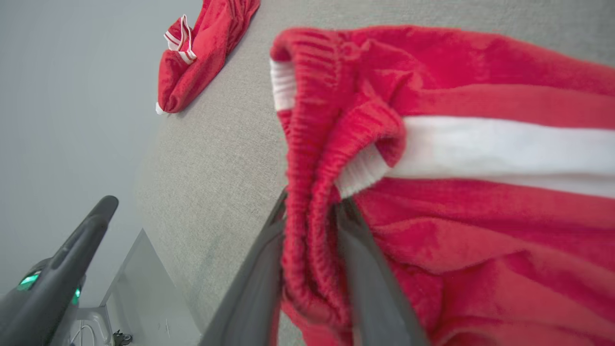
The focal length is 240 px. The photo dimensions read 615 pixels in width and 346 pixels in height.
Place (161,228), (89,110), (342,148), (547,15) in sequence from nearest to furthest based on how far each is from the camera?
(342,148), (547,15), (161,228), (89,110)

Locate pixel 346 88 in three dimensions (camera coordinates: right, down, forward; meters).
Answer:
(0.013, -0.028, 0.079)

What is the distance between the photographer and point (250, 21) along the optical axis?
383 millimetres

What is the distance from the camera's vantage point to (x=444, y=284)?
101 millimetres

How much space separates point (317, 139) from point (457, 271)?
3.30 inches

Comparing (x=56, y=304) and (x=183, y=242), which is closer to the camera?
(x=56, y=304)

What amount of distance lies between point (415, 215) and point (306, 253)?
56 mm

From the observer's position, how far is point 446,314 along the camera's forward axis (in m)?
0.095

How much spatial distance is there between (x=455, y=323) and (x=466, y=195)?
5.1cm

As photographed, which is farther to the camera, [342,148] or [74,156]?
[74,156]

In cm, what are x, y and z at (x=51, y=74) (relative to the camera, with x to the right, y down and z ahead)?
(-70.2, -26.8, 61.4)

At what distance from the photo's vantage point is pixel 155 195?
0.354 meters

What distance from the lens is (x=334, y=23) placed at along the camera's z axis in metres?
0.249

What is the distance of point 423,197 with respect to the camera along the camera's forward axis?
99 millimetres

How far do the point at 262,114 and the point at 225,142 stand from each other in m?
0.060

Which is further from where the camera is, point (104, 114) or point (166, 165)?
point (104, 114)

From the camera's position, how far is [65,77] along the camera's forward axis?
64.4cm

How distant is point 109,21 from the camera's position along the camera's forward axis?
2.195 feet

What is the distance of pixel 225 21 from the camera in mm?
341

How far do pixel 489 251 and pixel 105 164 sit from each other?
103.3 cm

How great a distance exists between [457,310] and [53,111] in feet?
3.144

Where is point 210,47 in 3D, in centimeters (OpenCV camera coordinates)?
(-13.9, -18.1, 34.1)

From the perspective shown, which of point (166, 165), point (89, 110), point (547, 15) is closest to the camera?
point (547, 15)
